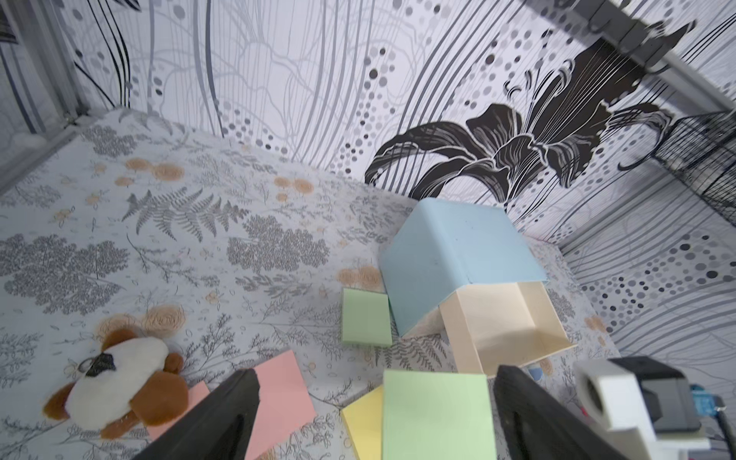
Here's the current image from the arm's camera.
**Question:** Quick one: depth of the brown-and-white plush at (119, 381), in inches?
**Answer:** 9.1 inches.

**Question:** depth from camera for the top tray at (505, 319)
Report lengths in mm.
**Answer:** Roughly 348 millimetres from the viewpoint.

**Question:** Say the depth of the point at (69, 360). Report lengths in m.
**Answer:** Maybe 0.254 metres.

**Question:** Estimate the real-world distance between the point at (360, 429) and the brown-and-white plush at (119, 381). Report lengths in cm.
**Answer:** I get 24.3 centimetres.

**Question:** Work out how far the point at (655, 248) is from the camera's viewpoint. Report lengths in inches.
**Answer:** 25.0 inches.

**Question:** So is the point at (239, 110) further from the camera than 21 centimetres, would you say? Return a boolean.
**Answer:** True

